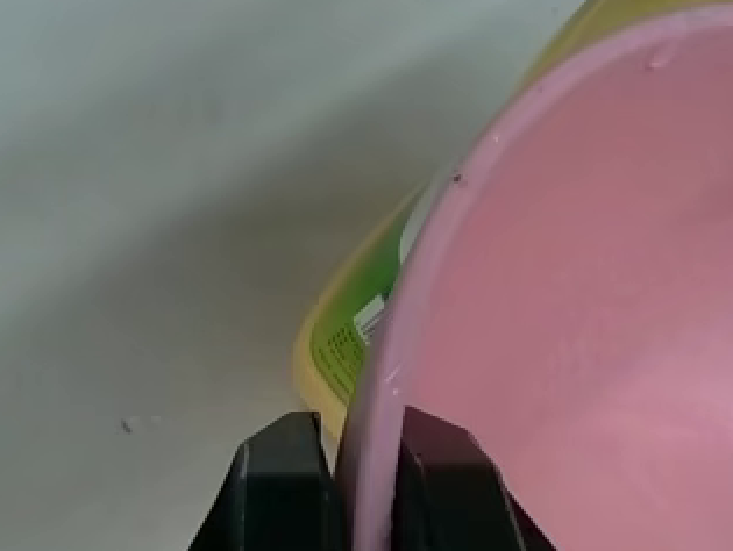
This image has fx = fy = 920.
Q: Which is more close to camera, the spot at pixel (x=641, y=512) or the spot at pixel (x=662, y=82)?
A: The spot at pixel (x=662, y=82)
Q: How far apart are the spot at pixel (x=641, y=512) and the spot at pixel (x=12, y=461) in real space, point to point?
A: 6.6 inches
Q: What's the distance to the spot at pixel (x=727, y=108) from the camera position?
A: 4.6 inches
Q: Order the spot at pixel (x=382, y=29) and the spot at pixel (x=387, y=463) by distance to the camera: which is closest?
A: The spot at pixel (x=387, y=463)
